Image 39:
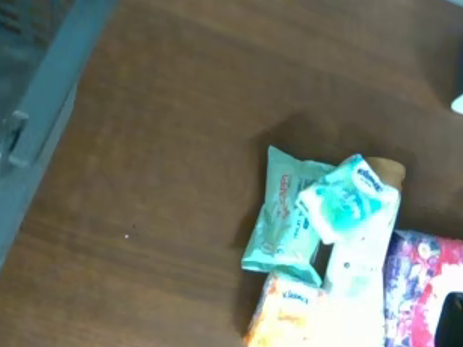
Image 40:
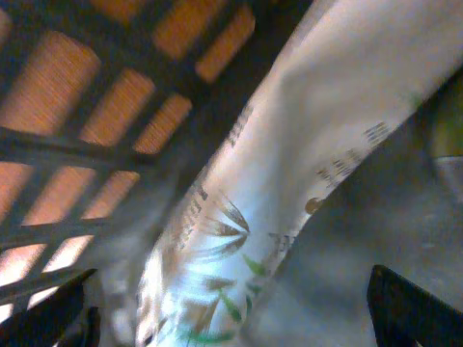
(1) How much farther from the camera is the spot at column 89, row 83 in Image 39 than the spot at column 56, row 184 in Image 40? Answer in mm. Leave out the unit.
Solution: 388
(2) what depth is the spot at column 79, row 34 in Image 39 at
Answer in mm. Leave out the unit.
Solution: 214
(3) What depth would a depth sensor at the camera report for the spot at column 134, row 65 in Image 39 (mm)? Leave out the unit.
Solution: 501
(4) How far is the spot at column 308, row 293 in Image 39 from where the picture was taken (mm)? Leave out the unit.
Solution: 463
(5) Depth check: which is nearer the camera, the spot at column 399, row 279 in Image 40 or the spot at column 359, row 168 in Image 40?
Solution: spot at column 399, row 279 in Image 40
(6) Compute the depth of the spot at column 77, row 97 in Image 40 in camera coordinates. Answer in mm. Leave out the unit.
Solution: 81
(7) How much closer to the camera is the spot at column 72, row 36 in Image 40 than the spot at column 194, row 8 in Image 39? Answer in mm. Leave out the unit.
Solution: 459
